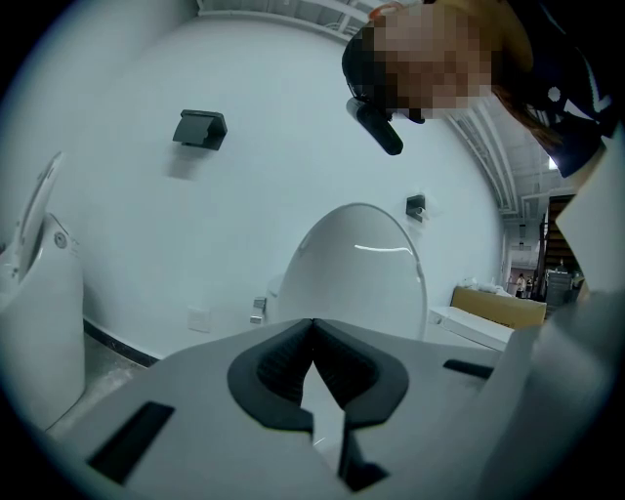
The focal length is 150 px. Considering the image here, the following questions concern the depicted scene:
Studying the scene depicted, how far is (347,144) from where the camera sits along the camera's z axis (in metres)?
0.666

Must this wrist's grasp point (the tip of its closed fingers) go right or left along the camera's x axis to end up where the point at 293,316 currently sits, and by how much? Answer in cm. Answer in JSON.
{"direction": "left", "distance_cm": 3.9}

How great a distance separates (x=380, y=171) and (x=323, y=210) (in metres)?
0.441

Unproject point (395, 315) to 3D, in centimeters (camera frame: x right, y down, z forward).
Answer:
(19.3, 15.7, 29.5)

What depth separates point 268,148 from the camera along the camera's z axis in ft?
1.800

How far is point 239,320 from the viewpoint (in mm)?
515

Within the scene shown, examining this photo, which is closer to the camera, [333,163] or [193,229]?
[193,229]

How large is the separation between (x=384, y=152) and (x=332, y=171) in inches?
16.43

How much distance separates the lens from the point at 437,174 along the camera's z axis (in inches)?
37.20

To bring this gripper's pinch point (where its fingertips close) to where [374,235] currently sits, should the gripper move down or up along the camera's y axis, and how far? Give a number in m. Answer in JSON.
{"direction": "up", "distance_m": 0.081}

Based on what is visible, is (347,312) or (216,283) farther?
(216,283)

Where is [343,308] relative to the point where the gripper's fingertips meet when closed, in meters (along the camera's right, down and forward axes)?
(0.053, 0.063, 0.159)

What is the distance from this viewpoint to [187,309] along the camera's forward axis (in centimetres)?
45.6

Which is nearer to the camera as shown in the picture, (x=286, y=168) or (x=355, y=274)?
(x=355, y=274)

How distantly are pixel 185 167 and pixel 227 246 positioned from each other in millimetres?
386

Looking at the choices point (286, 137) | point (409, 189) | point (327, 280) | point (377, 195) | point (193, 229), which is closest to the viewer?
point (327, 280)

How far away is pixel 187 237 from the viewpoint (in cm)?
46.3

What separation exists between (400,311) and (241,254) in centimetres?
53.6

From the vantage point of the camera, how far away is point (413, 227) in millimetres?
816

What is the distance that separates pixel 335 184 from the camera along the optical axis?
643 millimetres

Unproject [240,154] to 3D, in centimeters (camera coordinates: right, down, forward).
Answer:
(-29.3, -38.4, 51.5)

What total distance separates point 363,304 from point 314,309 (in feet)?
0.350

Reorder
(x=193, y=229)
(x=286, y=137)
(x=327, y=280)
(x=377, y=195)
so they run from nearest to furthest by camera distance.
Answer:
1. (x=327, y=280)
2. (x=193, y=229)
3. (x=286, y=137)
4. (x=377, y=195)

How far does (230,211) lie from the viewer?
51.2 centimetres

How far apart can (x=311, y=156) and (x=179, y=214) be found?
0.603 m

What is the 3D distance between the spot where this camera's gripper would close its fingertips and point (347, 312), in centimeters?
18.6

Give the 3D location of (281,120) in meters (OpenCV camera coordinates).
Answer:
(-0.141, -0.600, 0.561)
